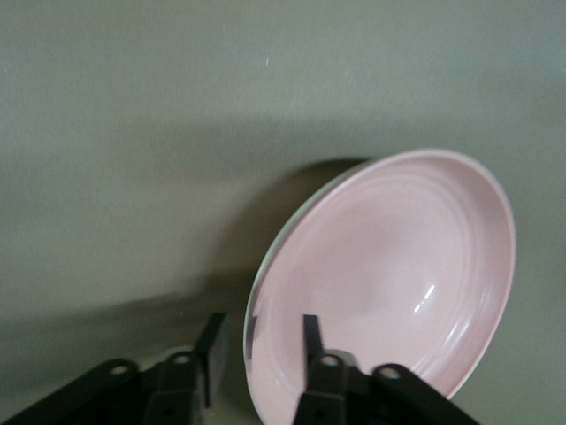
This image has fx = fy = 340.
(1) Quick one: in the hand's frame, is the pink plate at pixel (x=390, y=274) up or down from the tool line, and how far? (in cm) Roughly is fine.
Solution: up 2
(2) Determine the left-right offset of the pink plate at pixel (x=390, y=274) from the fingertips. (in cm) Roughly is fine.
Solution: right 8
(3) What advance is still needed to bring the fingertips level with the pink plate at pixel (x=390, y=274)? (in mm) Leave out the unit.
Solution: 54
